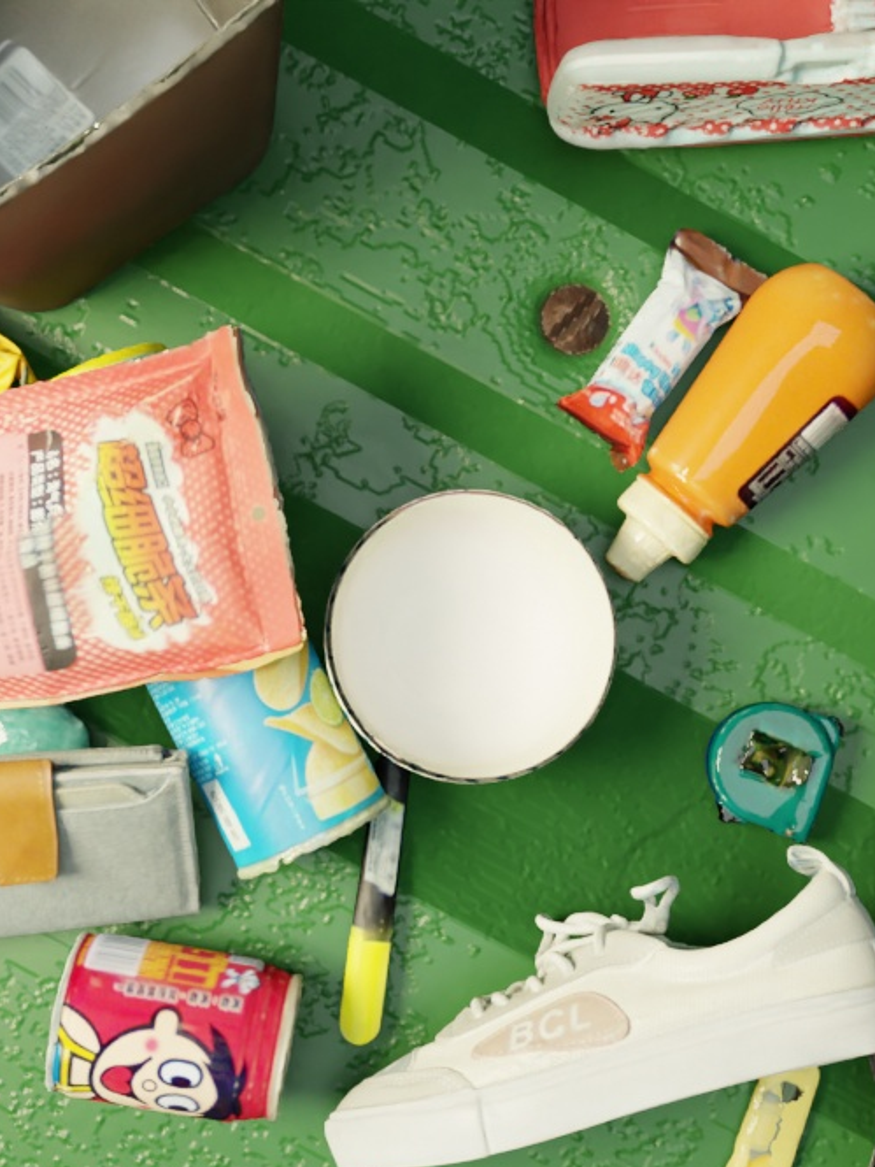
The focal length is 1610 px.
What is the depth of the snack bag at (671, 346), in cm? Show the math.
Opposite edges: (725, 249), (596, 433)
Actual size ≈ 9.6 cm
Apparent size = √((725 - 596)² + (433 - 249)²) = 225 px
Depth = focal length · actual size / apparent size = 1610 · 9.6 / 225 = 68.7 cm
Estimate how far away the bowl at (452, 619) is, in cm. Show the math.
Opposite edges: (470, 489), (470, 784)
Actual size ≈ 12.1 cm
Apparent size = 784 - 489 = 295 px
Depth = focal length · actual size / apparent size = 1610 · 12.1 / 295 = 66.0 cm
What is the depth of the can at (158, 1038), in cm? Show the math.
Opposite edges: (53, 1007), (290, 1049)
Actual size ≈ 9.9 cm
Apparent size = √((290 - 53)² + (1049 - 1007)²) = 241 px
Depth = focal length · actual size / apparent size = 1610 · 9.9 / 241 = 66.1 cm
